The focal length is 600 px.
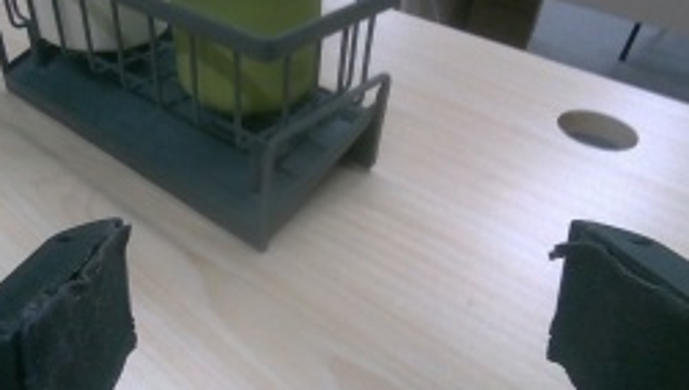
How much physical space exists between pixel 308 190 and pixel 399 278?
0.062 metres

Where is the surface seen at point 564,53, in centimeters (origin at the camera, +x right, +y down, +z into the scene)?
(76.2, -49.5, 218.6)

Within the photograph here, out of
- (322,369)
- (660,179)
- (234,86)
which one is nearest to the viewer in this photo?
(322,369)

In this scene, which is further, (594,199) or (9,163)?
(594,199)

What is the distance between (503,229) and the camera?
0.315 metres

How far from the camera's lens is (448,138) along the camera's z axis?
1.246ft

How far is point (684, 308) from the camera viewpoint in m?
0.076

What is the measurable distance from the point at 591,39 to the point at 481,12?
18.79 inches

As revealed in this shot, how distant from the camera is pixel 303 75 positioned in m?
0.281

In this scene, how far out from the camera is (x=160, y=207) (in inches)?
11.75

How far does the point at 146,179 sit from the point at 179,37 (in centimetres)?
8.4

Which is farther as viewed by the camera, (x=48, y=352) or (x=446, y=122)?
(x=446, y=122)

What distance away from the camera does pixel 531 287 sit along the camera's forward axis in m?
0.284

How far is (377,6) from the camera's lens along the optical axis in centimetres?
26.8

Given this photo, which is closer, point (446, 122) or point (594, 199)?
point (594, 199)

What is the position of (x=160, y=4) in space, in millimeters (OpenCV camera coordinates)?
(-77, -80, 245)

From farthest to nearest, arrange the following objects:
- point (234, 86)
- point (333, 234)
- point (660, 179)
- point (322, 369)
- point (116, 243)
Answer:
point (660, 179) > point (333, 234) > point (234, 86) > point (322, 369) > point (116, 243)

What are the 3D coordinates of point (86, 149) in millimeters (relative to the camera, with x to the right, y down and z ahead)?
(-149, -26, 332)

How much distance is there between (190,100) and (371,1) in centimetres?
12.3

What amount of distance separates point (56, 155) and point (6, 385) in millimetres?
295

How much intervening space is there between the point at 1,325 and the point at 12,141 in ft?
1.030

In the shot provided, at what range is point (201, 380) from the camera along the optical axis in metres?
0.222

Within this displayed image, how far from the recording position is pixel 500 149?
0.376m
